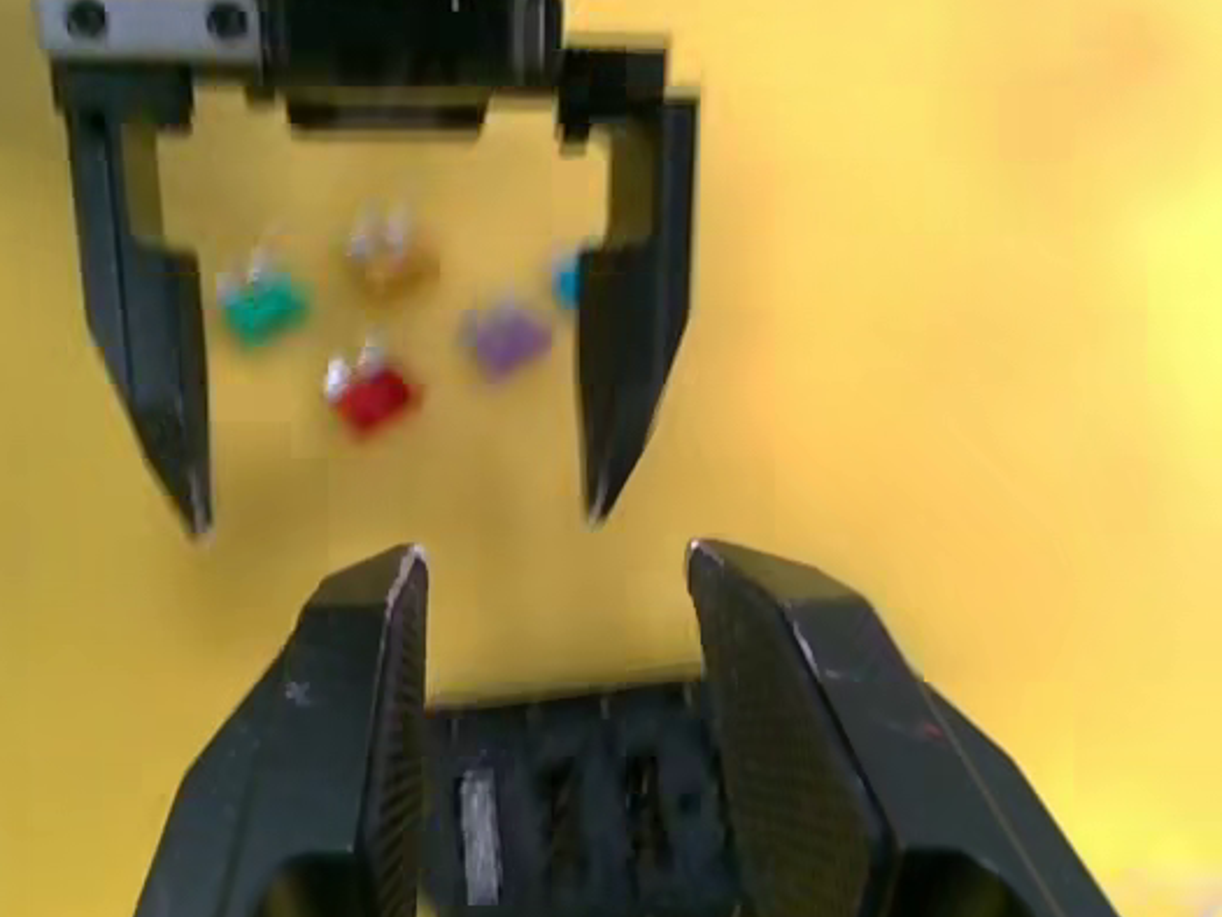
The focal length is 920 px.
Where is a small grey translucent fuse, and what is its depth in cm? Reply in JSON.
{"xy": [480, 787], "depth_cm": 17.1}
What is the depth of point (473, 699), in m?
0.18
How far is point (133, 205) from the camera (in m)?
0.15
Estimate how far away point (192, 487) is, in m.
0.16
